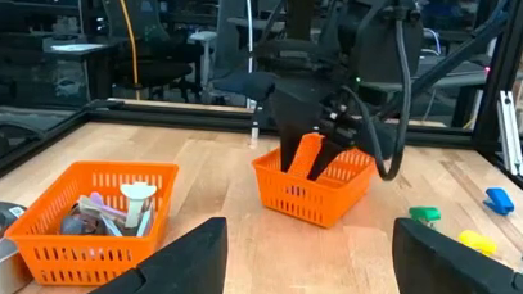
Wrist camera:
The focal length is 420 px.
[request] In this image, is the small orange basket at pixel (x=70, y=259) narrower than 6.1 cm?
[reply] No
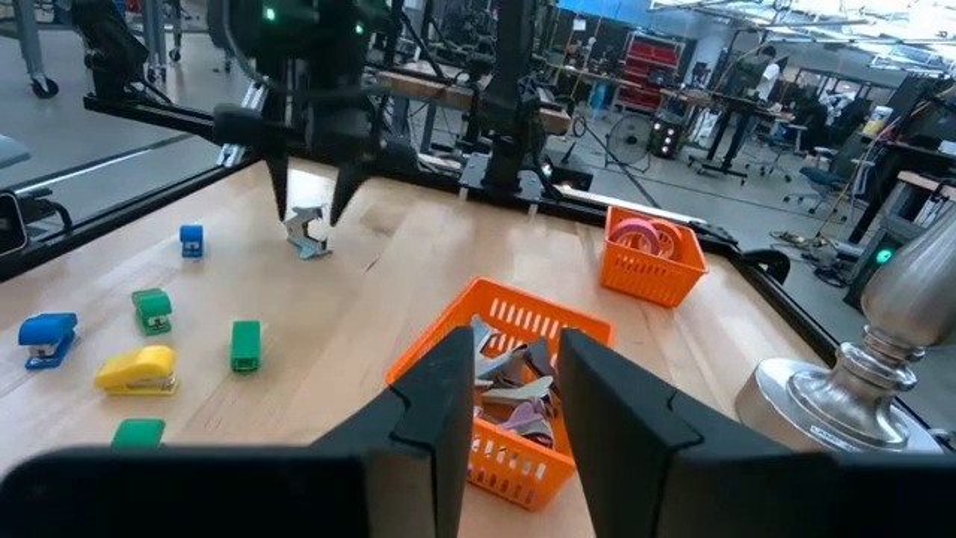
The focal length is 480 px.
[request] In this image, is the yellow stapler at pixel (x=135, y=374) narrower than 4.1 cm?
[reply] Yes
